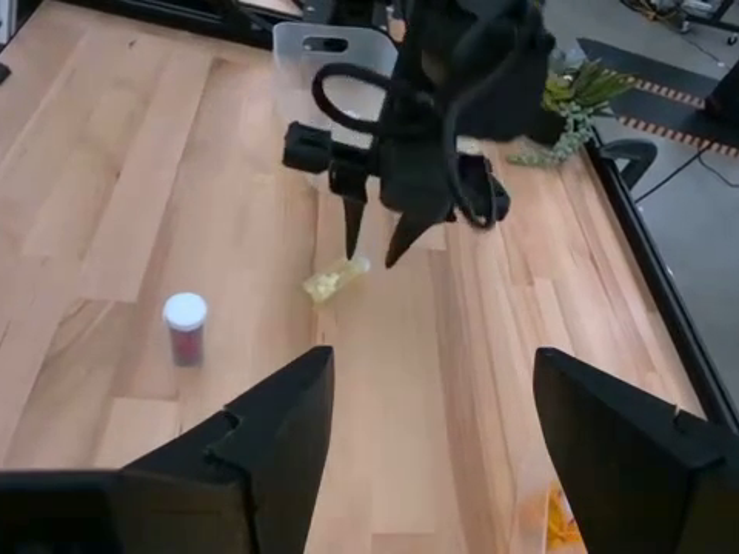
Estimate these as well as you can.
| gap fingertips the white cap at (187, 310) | 0.264 meters |
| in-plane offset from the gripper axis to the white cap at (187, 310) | left 0.147 meters, then down 0.078 meters |
